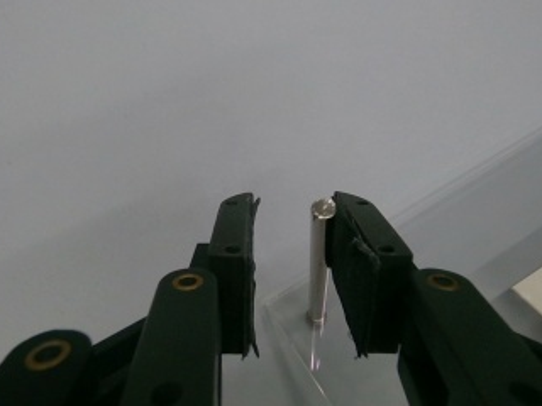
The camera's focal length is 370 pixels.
[request] Taking pixel (51, 139) as the closer one, how much farther is pixel (5, 17)? Measure in cm.
[reply] 3
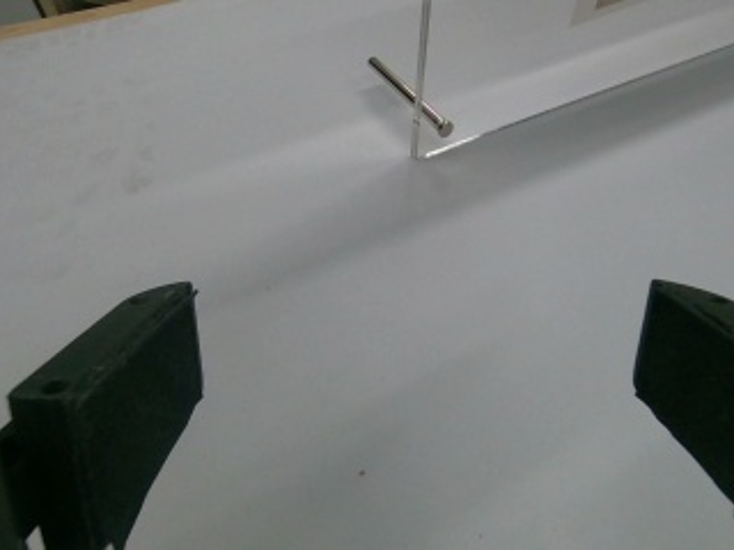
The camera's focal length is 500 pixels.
[request] Taking pixel (689, 312) as the closer one, how much farther is the metal pin located at (409, 97)? Measure in cm.
[reply] 19
